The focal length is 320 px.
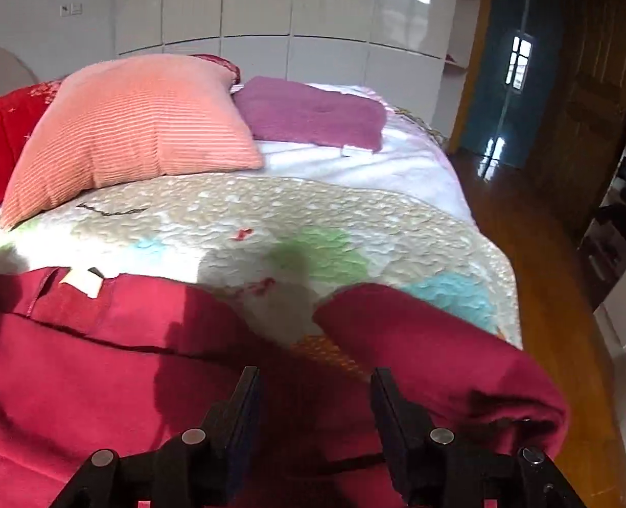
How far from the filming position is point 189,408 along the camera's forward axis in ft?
0.520

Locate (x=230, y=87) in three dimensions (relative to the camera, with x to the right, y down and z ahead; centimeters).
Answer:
(-16.1, -33.9, 55.6)

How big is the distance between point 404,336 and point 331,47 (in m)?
1.821

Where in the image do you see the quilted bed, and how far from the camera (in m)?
[309,220], 0.342 m

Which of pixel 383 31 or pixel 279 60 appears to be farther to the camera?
pixel 279 60

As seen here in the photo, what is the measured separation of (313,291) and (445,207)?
27.6 centimetres

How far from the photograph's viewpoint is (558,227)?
179.9 centimetres

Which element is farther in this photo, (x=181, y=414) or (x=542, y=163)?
(x=542, y=163)

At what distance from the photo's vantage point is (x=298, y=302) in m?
0.245

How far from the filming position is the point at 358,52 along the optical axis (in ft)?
4.992

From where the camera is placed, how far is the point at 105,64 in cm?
42.8

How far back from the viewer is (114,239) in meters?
0.298

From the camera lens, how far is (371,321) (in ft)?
0.681

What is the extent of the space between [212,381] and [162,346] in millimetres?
48

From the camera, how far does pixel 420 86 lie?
159.3 cm

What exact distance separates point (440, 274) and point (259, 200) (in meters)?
0.224

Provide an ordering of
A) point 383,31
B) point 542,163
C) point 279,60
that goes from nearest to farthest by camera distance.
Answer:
point 383,31 < point 279,60 < point 542,163

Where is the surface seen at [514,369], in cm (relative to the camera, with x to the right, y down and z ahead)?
(12.6, 6.7, 15.7)
